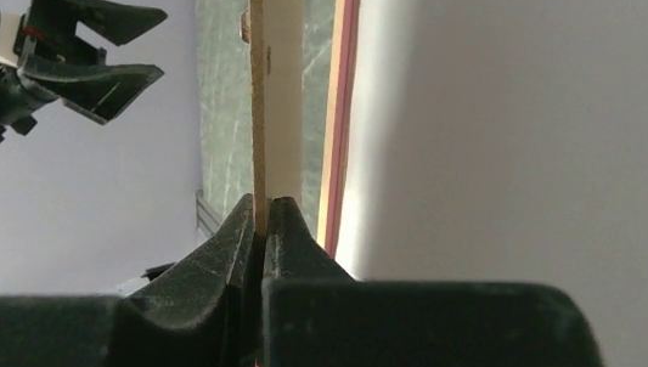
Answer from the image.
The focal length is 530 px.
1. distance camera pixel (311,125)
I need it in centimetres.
That's 55.2 cm.
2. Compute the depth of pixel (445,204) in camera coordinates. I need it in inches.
15.4 in, roughly.
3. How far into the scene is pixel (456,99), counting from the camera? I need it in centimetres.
Somewhere near 36.5 cm.
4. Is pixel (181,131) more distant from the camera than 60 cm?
Yes
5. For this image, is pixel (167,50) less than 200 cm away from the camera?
Yes
